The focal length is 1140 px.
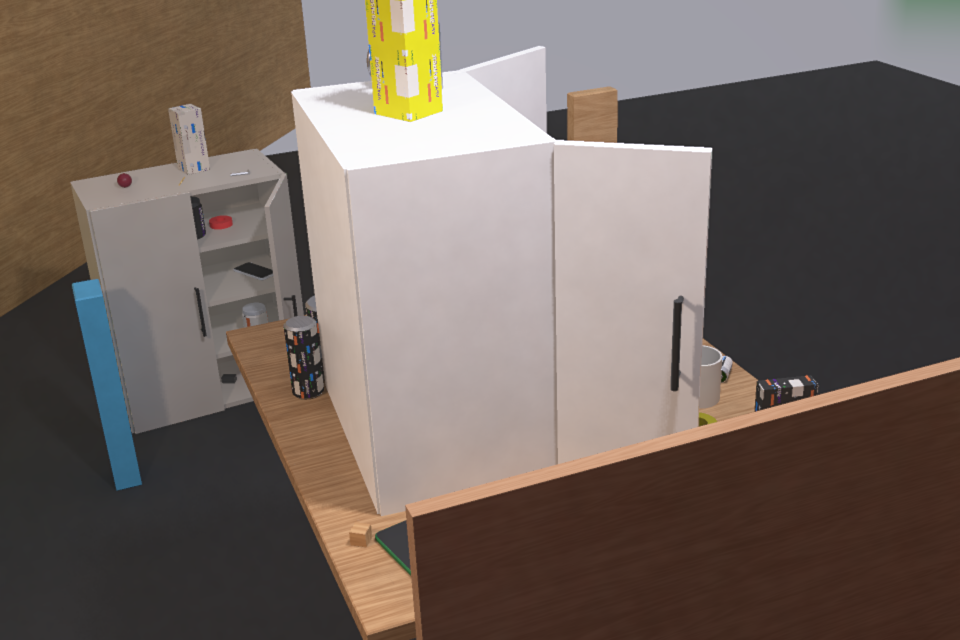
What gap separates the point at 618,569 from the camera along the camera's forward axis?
1.115m

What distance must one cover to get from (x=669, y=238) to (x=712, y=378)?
0.426m

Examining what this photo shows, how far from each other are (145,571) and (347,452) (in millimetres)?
1409

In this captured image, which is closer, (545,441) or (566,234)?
(566,234)

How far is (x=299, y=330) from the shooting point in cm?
184.1

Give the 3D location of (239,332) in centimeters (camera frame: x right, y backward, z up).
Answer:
(-45.1, -213.9, -2.3)

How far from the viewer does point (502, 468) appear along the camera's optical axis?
1628 mm

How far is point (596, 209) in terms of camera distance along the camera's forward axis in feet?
4.786

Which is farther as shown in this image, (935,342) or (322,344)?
(935,342)

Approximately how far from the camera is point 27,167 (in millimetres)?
4399

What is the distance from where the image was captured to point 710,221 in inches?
193.65

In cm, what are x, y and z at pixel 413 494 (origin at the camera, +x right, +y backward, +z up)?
(-9.3, -160.0, -24.5)

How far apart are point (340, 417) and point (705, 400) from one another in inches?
22.94

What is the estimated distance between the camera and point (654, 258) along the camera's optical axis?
57.67 inches

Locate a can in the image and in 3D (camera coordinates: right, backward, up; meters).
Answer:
(303,357), at (-0.288, -1.862, -0.061)

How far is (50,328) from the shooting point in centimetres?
423.3

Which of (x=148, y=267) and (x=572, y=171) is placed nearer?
(x=572, y=171)

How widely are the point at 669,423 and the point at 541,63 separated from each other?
693 millimetres
